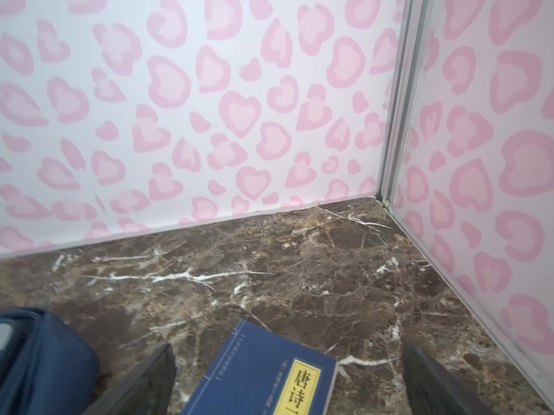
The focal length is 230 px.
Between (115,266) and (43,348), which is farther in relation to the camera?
(115,266)

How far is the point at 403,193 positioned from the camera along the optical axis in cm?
49.4

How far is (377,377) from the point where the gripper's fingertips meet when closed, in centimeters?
22.0

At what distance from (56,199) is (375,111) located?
639mm

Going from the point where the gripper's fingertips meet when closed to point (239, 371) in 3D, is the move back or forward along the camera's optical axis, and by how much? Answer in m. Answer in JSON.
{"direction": "forward", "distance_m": 0.165}

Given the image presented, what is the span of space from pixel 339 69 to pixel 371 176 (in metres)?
0.225

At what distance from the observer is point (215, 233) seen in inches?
18.12

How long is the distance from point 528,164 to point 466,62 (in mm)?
156

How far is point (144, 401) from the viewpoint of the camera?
7.4 cm

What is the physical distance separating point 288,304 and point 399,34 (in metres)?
0.451

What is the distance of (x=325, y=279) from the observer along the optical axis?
35.0 cm

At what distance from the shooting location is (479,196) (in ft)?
1.056

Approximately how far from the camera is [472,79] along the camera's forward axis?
308 millimetres

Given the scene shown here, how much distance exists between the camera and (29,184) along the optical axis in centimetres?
44.9

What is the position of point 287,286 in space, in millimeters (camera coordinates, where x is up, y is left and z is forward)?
(-111, -17, 347)

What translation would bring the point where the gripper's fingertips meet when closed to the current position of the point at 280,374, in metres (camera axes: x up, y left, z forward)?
(-0.117, -0.001, 0.156)

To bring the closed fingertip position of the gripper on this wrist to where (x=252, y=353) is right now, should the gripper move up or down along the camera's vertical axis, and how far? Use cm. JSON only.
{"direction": "down", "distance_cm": 10.8}

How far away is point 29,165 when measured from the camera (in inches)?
17.05

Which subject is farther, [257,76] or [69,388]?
[257,76]

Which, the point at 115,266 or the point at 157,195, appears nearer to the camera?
the point at 115,266

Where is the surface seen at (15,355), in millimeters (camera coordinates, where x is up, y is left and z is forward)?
(-142, 267, 251)

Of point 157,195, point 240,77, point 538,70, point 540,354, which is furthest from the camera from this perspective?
point 157,195

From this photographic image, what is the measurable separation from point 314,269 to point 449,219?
243 mm

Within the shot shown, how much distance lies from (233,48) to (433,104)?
0.341 meters

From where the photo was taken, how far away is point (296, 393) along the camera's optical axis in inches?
9.14

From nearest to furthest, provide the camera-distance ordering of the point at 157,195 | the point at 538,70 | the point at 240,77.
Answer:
the point at 538,70 < the point at 240,77 < the point at 157,195

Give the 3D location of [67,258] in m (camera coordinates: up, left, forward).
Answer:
(-0.089, 0.386, 0.449)
